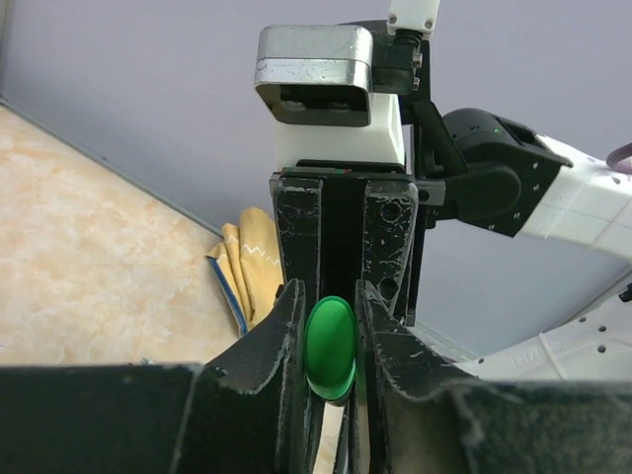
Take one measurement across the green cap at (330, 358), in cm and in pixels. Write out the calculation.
Actual size ≈ 2.9 cm
Edges: (330, 296), (330, 400)
Size in the image = 400 - 296 = 104 px
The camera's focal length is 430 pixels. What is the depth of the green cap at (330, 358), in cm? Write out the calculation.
Distance from the camera = focal length * actual size / size in the image = 430 * 2.9 / 104 = 12.0 cm
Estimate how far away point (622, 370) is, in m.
0.350
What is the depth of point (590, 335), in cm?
37.6
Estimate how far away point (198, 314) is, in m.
0.535
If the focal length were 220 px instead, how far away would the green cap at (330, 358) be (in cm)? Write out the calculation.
Distance from the camera = focal length * actual size / size in the image = 220 * 2.9 / 104 = 6.1 cm
